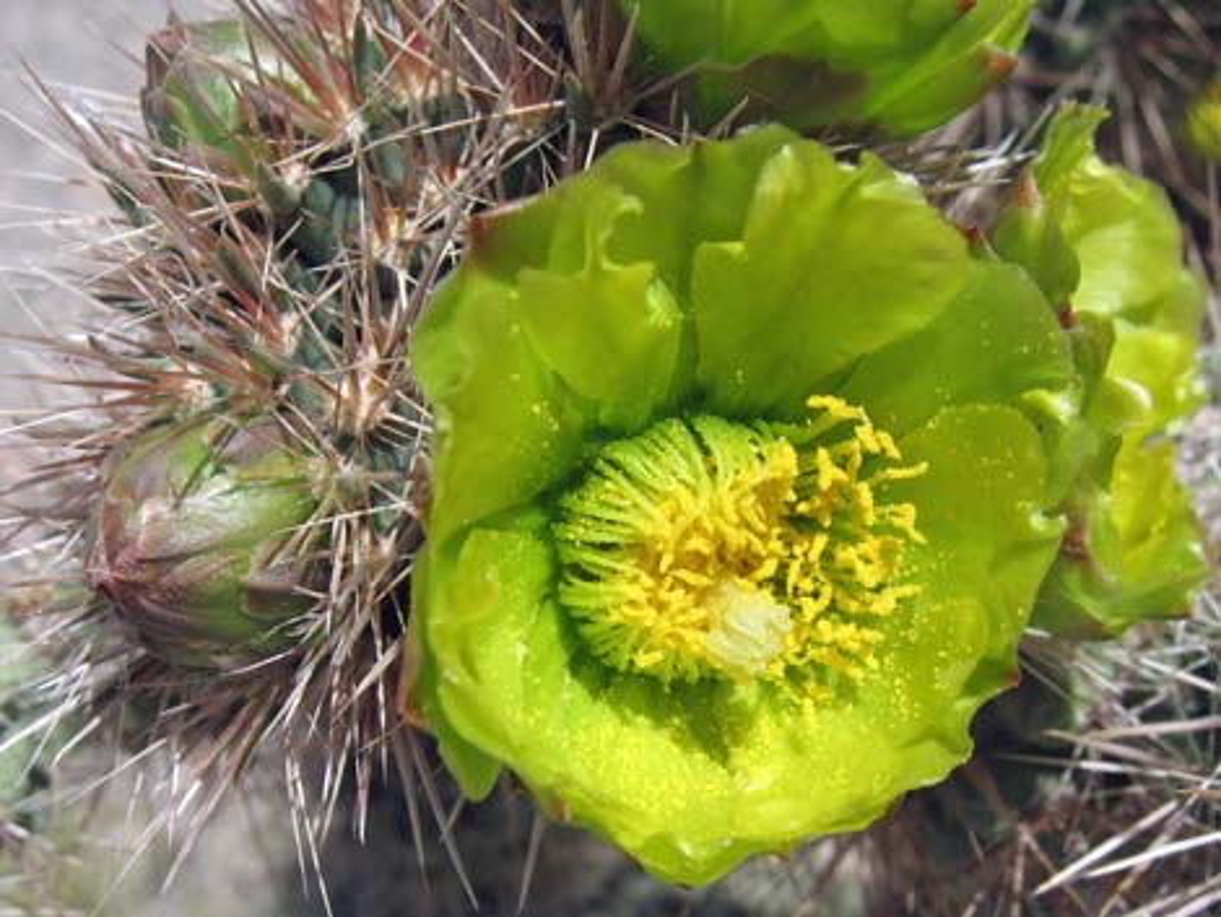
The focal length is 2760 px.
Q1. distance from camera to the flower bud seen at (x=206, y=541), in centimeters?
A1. I'd estimate 19.8 centimeters.

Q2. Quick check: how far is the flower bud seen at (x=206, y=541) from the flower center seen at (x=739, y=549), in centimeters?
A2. Best guess: 4.0 centimeters.

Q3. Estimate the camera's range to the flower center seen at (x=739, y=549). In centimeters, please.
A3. Its depth is about 20.9 centimeters.

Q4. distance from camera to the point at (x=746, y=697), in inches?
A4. 8.2 inches, roughly.

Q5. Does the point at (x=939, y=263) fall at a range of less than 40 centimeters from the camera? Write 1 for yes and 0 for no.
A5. 1

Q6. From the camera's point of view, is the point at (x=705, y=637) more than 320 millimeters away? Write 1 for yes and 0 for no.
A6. 0

